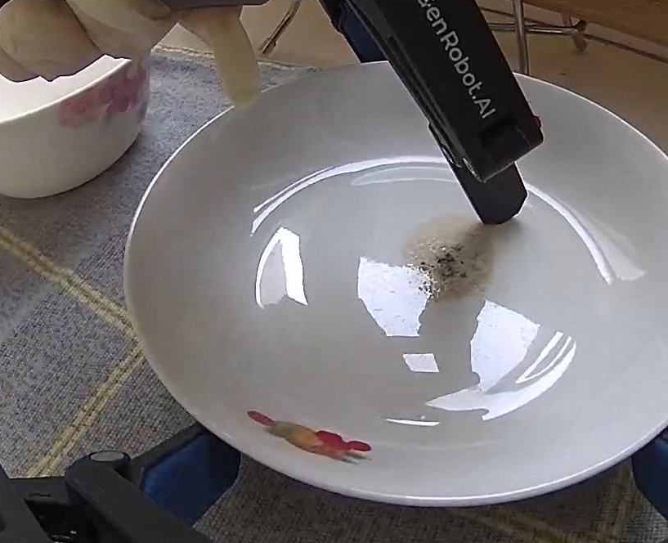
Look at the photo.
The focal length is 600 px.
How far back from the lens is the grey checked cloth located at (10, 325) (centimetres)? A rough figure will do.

20

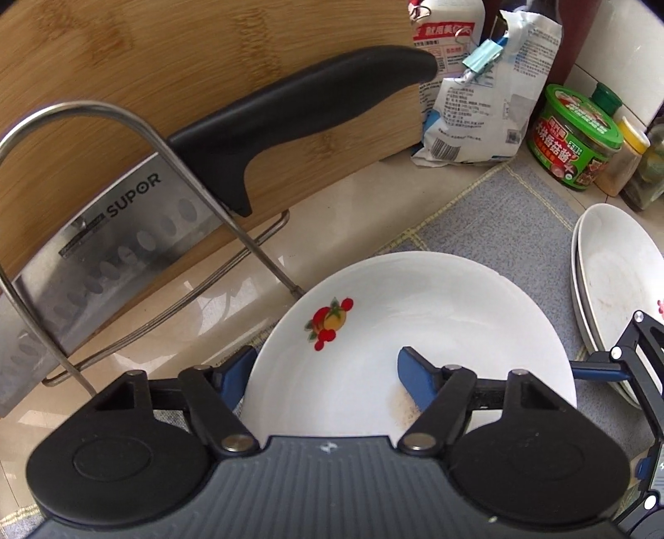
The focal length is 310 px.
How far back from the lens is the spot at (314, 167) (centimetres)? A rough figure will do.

14

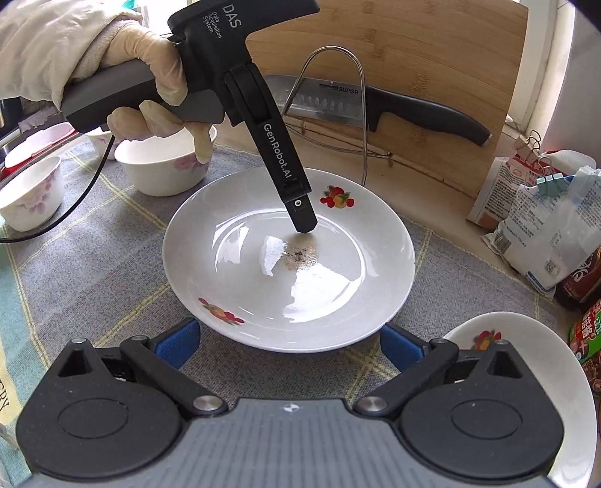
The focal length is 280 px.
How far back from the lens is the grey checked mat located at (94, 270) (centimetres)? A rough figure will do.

20

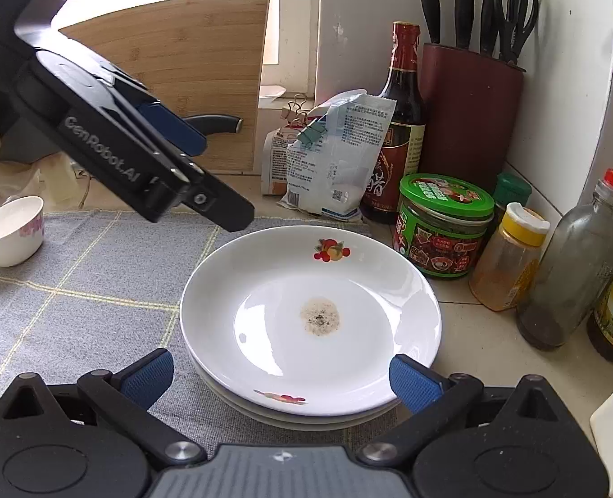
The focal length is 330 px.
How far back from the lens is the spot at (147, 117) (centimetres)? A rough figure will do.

19

